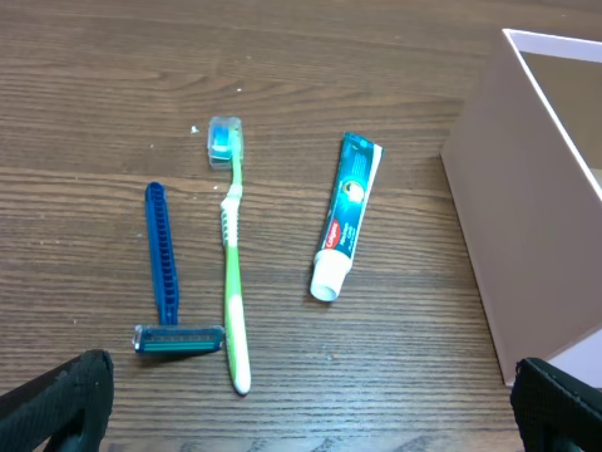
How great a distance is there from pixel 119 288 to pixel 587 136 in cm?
34.5

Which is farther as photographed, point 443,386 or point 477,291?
point 477,291

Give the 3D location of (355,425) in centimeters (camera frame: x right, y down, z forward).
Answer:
(2.6, 9.5, 19.3)

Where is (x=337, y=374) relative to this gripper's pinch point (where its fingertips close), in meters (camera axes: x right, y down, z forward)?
(0.016, 0.042, 0.112)

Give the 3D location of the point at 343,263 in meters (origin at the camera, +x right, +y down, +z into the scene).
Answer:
(0.024, 0.021, 0.227)

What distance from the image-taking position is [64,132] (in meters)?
0.290

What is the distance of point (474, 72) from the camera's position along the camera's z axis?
0.410 m

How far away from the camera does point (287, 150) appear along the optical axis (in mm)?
306

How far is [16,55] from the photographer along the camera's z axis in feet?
1.108

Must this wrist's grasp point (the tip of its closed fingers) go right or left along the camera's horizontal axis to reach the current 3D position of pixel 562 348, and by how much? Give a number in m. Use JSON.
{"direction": "right", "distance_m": 0.113}

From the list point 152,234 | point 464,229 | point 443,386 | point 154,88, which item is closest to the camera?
point 443,386

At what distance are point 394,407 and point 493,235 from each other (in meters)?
0.114

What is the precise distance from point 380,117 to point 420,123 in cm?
3.5

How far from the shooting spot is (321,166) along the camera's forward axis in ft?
0.979

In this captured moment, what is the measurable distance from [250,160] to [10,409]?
0.789 ft

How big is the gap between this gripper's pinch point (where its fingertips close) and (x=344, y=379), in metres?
0.121

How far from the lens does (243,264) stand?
0.789ft

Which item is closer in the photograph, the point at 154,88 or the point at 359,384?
the point at 359,384

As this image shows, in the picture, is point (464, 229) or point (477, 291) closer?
point (477, 291)

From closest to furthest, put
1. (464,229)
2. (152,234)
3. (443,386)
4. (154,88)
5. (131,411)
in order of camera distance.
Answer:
(131,411) → (443,386) → (152,234) → (464,229) → (154,88)

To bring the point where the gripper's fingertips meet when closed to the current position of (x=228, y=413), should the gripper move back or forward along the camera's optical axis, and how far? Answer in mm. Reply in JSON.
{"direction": "forward", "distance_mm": 95}

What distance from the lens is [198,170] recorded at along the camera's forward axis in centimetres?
28.3

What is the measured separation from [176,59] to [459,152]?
0.253 metres

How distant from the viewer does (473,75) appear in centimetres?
40.4

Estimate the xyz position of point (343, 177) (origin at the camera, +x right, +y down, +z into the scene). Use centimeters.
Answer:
(2.9, -3.2, 27.4)

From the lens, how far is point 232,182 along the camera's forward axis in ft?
0.912

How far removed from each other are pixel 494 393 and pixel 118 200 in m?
0.245
